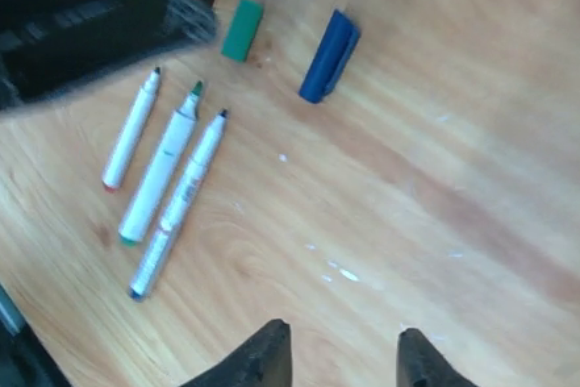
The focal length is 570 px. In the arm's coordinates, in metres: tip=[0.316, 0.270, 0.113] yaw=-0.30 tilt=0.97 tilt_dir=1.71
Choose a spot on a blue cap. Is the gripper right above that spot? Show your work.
Blue cap: pixel (341, 33)
Where the gripper would land: (480, 302)
Error right in the image ~ -0.060 m
Error up in the image ~ 0.119 m
Image right, in the arm's axes = (cos(yaw), sin(yaw)) = (cos(-0.30), sin(-0.30)) = (0.955, -0.296)
Image up, in the arm's axes = (-sin(yaw), cos(yaw)) = (0.296, 0.955)
Move = error right * image right + error up * image up = -0.060 * (0.955, -0.296) + 0.119 * (0.296, 0.955) = (-0.022, 0.131) m
Target = tip + move = (0.316, 0.270) + (-0.022, 0.131) = (0.294, 0.401) m
Distance to move = sqrt((-0.022)**2 + 0.131**2) = 0.133 m
Lined up (within 0.02 m)? 0.133 >= 0.02, so no
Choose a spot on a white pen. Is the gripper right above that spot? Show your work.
White pen: pixel (195, 174)
Where the gripper would land: (480, 302)
Error right in the image ~ -0.164 m
Error up in the image ~ 0.066 m
Image right, in the arm's axes = (cos(yaw), sin(yaw)) = (cos(-0.30), sin(-0.30)) = (0.955, -0.296)
Image up, in the arm's axes = (-sin(yaw), cos(yaw)) = (0.296, 0.955)
Move = error right * image right + error up * image up = -0.164 * (0.955, -0.296) + 0.066 * (0.296, 0.955) = (-0.137, 0.112) m
Target = tip + move = (0.316, 0.270) + (-0.137, 0.112) = (0.179, 0.382) m
Distance to move = sqrt((-0.137)**2 + 0.112**2) = 0.177 m
Lined up (within 0.02 m)? 0.177 >= 0.02, so no
